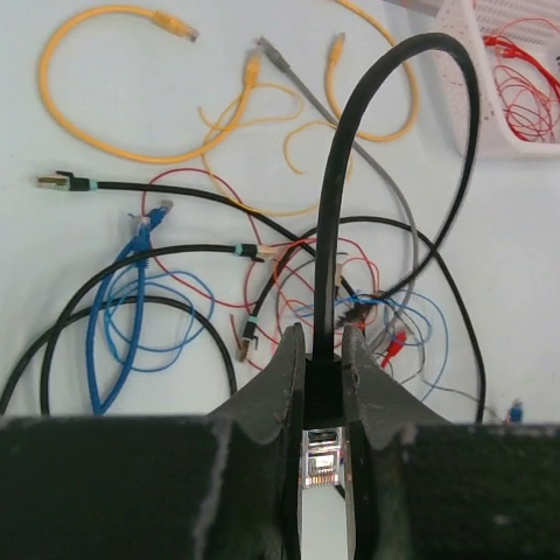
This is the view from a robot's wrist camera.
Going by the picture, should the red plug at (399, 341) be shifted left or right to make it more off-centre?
Right
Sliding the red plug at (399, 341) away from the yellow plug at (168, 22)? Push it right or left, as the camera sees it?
Right
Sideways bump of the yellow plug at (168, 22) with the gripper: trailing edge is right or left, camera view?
Right
